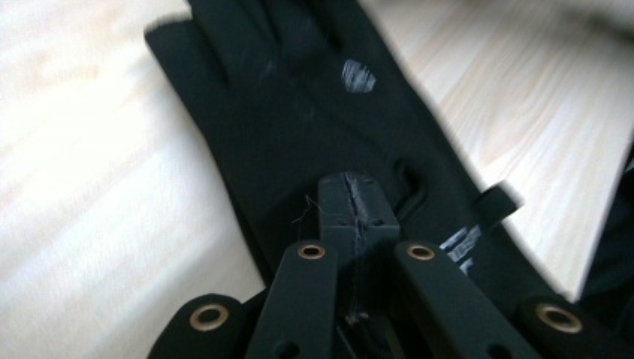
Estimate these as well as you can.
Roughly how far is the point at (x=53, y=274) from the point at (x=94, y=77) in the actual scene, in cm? roughly 8.6 cm
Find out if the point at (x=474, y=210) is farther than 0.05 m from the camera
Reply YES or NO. YES
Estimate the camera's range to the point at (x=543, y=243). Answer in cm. The camera is 16.3 cm from the point at (x=543, y=243).
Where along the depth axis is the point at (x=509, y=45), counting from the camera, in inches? Roughly 8.3 in from the viewpoint.
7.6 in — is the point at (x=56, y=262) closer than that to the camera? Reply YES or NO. YES
